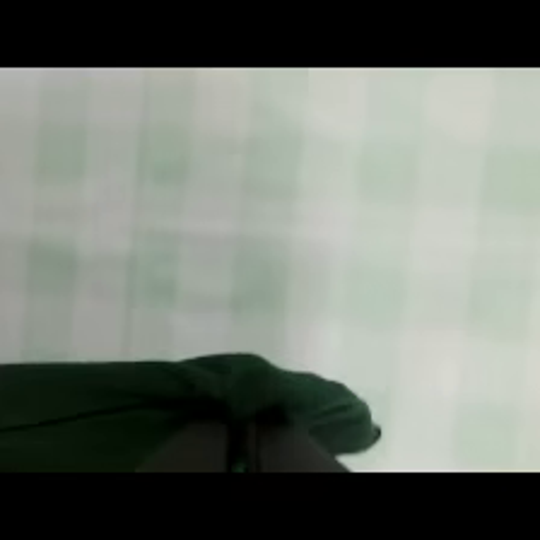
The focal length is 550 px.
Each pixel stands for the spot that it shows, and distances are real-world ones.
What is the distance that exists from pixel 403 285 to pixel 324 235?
64 mm

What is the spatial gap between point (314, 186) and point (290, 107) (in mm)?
57

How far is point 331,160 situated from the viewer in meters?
0.38

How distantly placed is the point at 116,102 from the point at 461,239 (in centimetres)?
26.0

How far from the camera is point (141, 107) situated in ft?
1.31

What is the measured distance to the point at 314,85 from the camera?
0.38 meters

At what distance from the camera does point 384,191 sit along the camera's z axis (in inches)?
14.88

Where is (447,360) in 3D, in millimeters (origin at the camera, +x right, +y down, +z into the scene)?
(144, 40, 376)

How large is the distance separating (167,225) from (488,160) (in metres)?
0.22

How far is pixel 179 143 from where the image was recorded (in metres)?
0.40

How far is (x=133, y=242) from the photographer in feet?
1.32

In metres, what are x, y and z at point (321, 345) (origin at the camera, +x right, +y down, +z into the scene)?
(0.061, 0.031, 0.388)

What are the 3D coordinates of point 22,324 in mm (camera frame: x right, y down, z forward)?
(-159, 17, 415)

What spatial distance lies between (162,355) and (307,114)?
199 mm

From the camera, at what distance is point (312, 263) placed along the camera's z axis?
38.6cm

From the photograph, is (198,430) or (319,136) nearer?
(198,430)

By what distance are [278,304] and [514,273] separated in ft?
0.52

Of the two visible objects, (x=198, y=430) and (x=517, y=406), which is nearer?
(x=198, y=430)

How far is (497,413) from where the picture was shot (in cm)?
37.1

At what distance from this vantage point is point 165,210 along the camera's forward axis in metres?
0.40
